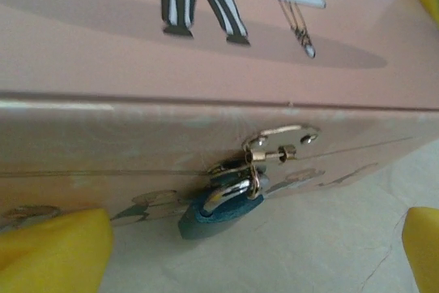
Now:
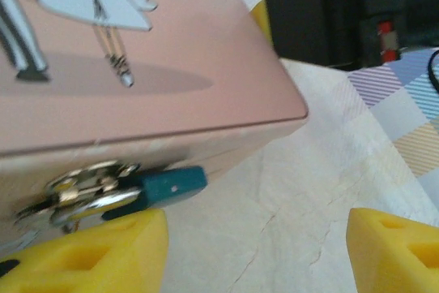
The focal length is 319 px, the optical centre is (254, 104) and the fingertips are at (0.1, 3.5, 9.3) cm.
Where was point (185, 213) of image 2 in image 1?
[312, 199]
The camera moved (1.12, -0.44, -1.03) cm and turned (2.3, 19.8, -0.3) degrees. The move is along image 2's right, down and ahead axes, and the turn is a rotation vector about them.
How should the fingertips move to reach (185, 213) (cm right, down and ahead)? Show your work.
Match in image 1: (312, 199)
Lens distortion: small, but the point shifts too little to triangulate reliably
Depth by eye ≈ 18.2 cm
Right of the camera = (x - centre x) × depth / focal length = (185 - 254) × 18.2 / 319 = -3.9 cm
Down from the camera = (y - centre y) × depth / focal length = (213 - 104) × 18.2 / 319 = 6.2 cm
From the fingertips = (right, down, depth) - fingertips = (-3.9, 6.2, 18.2) - (0.1, 3.5, 9.3) = (-4.0, 2.7, 8.9) cm
Between the fingers? no
